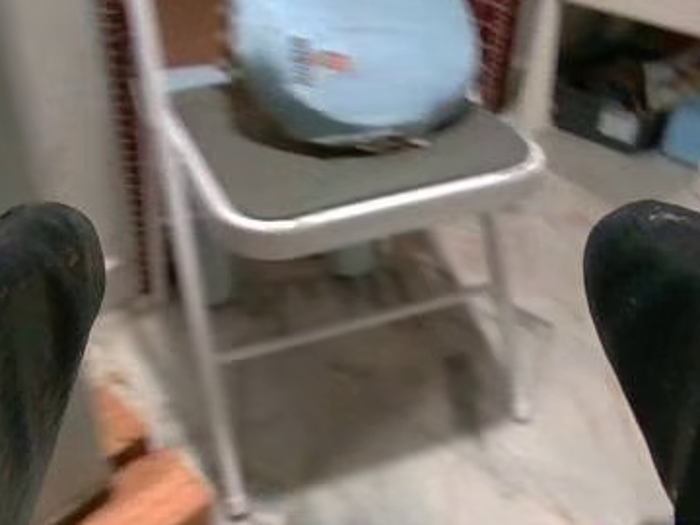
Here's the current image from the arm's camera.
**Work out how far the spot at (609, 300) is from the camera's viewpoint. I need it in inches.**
3.9

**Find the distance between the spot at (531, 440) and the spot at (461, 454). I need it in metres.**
0.103

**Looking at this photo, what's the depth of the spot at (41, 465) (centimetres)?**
8.7

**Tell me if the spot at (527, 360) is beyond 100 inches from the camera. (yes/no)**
no

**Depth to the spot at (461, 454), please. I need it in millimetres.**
1101

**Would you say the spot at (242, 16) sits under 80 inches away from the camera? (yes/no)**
yes

